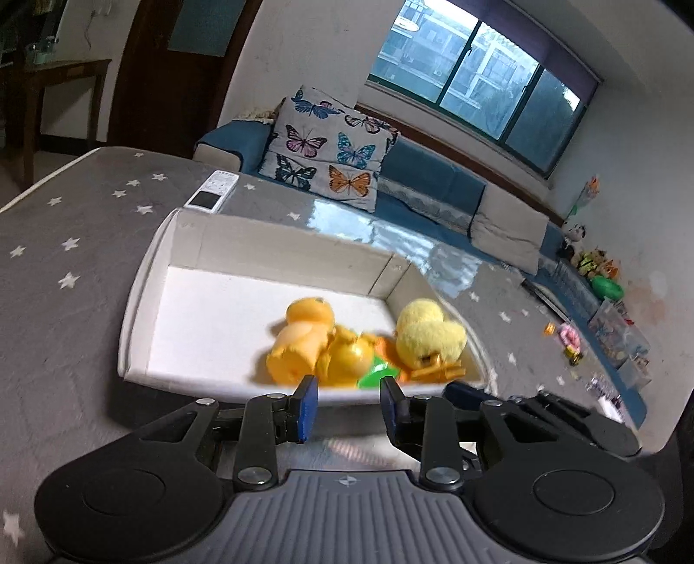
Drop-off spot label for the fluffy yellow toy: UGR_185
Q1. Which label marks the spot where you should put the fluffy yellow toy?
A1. The fluffy yellow toy should go to the spot labelled UGR_185.

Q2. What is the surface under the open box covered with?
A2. A grey cloth with white stars

Q3. So how far away from us is the butterfly cushion near (330, 161) in this picture? Reply in plain English.
A3. Somewhere near 150.4 cm.

Q4. I need the actual distance from the fluffy yellow plush chick near (428, 334) to the white remote near (213, 195), not the on-screen one. Reply in plain English.
A4. About 36.1 cm.

Q5. Is the separation between the fluffy yellow plush chick near (428, 334) and the camera under 60 cm? Yes or no?
A5. yes

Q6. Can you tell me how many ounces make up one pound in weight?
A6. One pound is made up of 16 ounces.

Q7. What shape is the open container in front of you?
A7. It is rectangular with rounded corners.

Q8. Measure the yellow rubber toy near (350, 359) to the butterfly cushion near (330, 161), straight line. Reply in plain English.
A8. 149.2 cm

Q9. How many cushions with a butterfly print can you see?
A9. Just one

